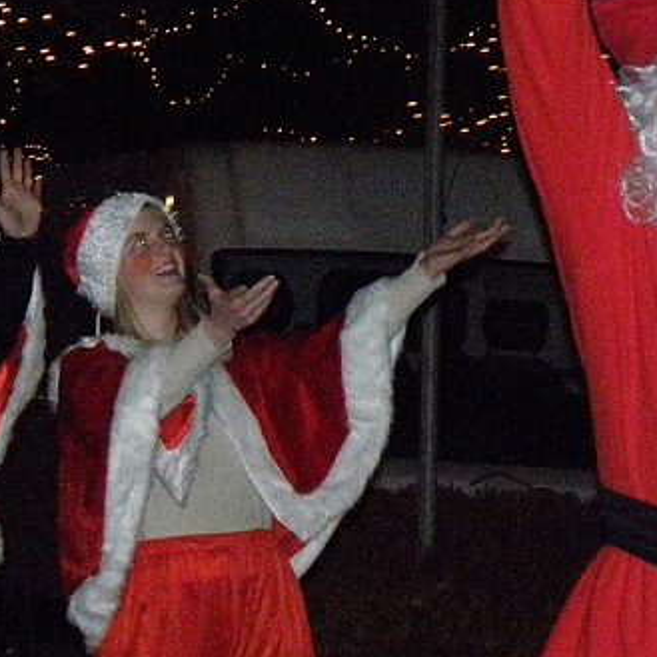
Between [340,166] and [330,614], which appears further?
[340,166]

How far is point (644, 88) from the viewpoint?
424 cm

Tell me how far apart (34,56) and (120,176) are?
6.75 m

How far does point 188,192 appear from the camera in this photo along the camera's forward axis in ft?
33.5

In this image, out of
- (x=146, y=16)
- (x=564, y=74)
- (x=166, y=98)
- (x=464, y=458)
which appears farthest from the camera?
(x=166, y=98)

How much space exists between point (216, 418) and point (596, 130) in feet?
7.22

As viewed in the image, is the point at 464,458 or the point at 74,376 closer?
the point at 74,376

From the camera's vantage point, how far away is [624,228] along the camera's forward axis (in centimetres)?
413

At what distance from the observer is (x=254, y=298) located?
238 inches

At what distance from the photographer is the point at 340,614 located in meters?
8.57

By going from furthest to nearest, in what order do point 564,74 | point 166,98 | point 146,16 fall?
1. point 166,98
2. point 146,16
3. point 564,74

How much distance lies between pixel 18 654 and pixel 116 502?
17.7 feet

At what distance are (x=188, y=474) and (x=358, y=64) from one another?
52.9ft

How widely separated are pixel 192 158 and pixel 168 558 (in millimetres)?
4519

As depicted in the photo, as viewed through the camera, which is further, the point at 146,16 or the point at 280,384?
the point at 146,16

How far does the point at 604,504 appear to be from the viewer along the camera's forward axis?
423cm

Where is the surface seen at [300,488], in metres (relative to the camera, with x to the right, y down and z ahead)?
(-0.07, 0.41, 6.25)

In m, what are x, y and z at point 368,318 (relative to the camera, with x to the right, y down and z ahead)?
(0.10, -0.03, 6.32)

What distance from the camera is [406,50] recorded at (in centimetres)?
2115

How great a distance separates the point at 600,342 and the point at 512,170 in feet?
21.5

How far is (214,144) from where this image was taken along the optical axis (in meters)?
10.4

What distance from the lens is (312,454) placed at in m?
6.28

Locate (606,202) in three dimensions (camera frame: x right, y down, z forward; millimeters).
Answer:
(473, -215, 4139)
